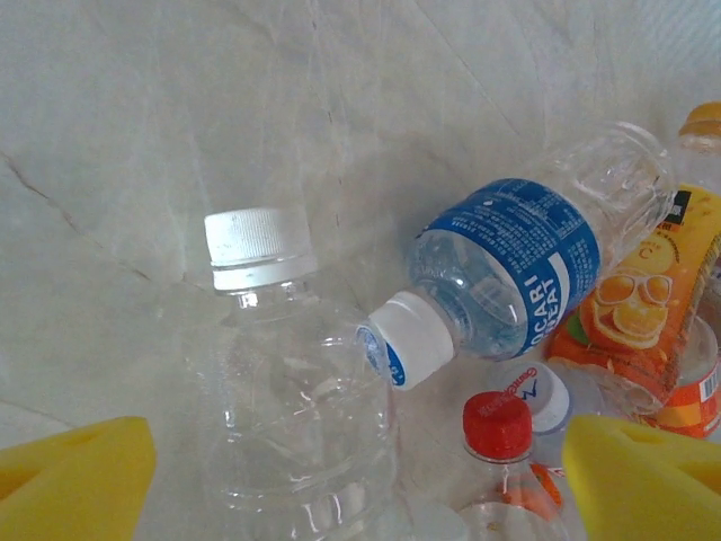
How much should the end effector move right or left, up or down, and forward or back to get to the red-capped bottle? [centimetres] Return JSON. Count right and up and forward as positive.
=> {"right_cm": 8.9, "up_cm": -16.0, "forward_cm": 10.0}
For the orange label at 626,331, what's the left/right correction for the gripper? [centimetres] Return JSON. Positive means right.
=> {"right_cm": 14.5}
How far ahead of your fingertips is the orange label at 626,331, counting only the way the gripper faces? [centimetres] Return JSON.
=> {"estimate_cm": 12.8}
